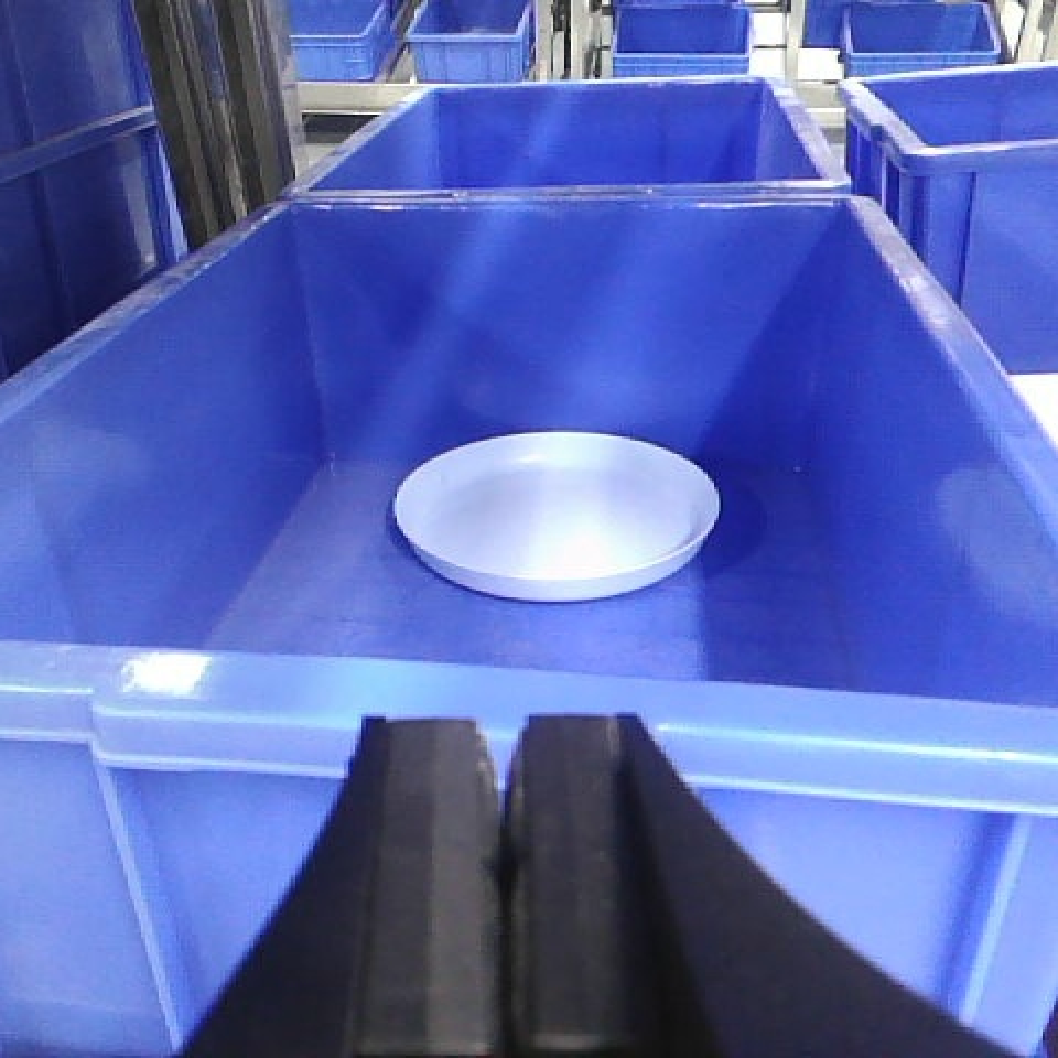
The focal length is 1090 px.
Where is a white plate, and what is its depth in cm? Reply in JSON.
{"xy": [560, 516], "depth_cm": 62.7}
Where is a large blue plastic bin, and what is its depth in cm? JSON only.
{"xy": [1039, 186], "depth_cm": 73.9}
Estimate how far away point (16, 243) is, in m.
0.753
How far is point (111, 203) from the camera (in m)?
0.847
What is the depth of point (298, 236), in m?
0.663
